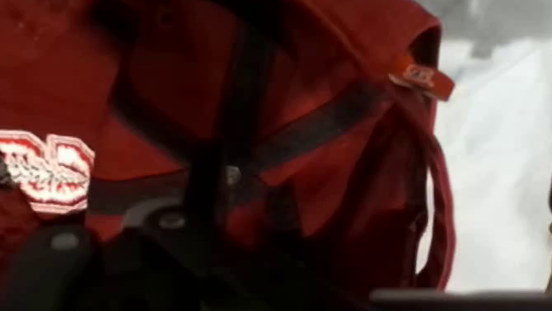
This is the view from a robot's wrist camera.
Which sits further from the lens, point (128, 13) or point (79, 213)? point (79, 213)
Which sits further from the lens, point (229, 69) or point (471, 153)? point (471, 153)
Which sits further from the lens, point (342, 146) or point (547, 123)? point (547, 123)
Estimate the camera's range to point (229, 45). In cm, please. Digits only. 20.1
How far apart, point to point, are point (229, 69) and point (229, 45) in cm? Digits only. 0.8
